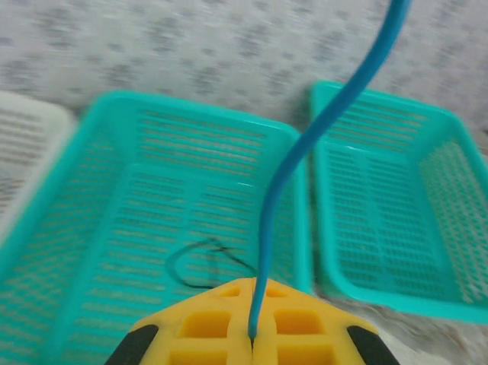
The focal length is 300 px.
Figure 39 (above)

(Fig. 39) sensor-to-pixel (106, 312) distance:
31 centimeters
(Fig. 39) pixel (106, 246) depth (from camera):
36 centimeters
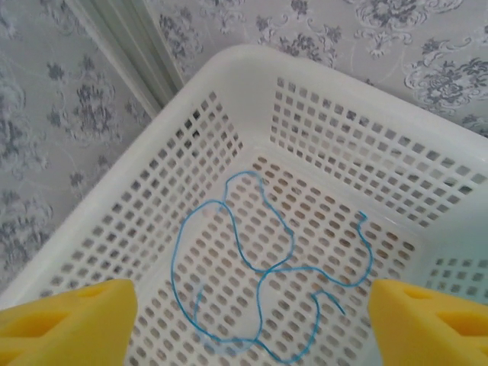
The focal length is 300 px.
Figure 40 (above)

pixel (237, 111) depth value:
27 centimeters
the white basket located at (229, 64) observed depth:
24 centimeters
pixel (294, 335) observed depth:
25 centimeters
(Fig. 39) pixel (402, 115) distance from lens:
51 centimeters
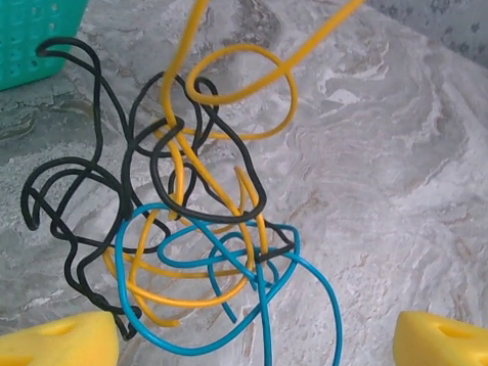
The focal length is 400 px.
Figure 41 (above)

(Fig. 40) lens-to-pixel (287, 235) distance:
28 centimeters
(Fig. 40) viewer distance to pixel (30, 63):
19 centimeters
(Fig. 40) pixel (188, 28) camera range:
25 centimeters
